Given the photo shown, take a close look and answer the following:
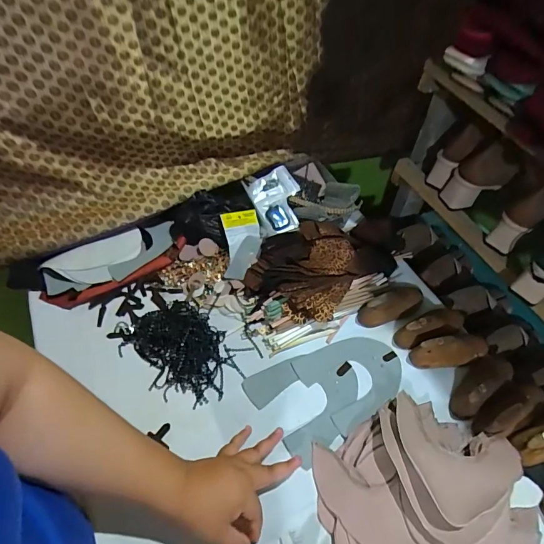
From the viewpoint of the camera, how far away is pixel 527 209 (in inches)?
23.72

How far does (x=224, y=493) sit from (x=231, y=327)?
10.85 inches

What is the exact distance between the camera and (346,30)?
0.744m

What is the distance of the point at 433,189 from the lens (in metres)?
0.756

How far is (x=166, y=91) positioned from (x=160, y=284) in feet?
1.152

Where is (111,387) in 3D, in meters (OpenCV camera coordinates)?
(-0.252, 0.182, 0.599)

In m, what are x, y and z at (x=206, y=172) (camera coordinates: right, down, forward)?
(-0.144, -0.216, 0.828)

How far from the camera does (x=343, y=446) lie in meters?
0.545

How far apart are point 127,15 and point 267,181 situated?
37.8 centimetres

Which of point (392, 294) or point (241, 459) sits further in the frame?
point (392, 294)

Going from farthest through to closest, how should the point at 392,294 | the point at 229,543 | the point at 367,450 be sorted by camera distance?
1. the point at 392,294
2. the point at 367,450
3. the point at 229,543

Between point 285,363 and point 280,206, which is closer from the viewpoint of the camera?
point 285,363

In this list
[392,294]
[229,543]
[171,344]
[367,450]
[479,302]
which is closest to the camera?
[229,543]

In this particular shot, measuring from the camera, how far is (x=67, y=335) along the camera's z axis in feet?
2.133

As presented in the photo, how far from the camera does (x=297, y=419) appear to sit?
0.575 meters

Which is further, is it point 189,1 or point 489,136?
point 489,136

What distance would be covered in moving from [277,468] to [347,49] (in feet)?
2.581

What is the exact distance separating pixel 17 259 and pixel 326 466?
2.047 feet

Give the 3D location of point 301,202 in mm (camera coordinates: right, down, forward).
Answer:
(63, -146, 803)

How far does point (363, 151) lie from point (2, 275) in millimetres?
857

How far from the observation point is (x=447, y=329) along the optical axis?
653mm

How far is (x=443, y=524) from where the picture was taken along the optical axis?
0.445 m

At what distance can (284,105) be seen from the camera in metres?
0.814
